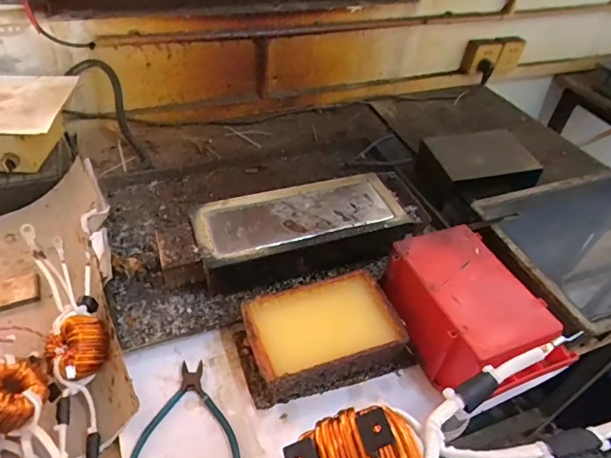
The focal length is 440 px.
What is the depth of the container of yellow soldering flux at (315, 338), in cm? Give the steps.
Endpoints: (253, 357), (400, 318)
Physical size ≈ 21.6 cm
Size in the image = √((400 - 253)² + (357 - 318)²) = 152 px
Distance from the camera = focal length × physical size / size in the image = 440 × 21.6 / 152 = 62.5 cm
